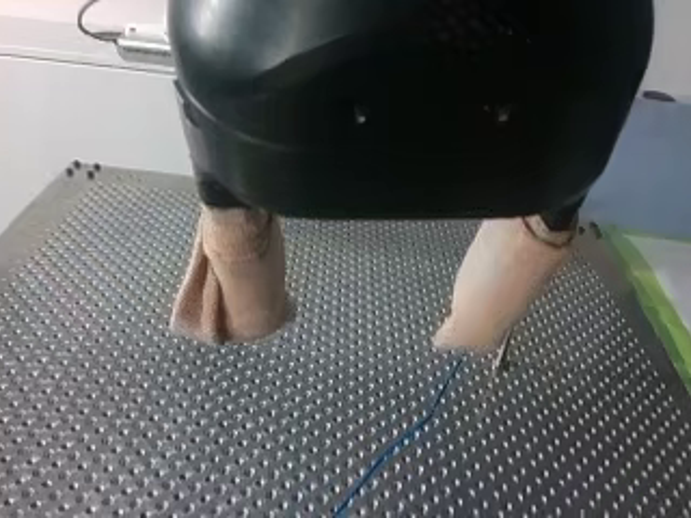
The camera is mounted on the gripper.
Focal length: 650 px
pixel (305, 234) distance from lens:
90 centimeters
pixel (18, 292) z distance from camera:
70 centimeters
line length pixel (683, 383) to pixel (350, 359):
35 centimeters
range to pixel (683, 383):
70 centimeters
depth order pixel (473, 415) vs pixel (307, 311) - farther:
Pixel (307, 311)
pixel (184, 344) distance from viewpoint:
66 centimeters
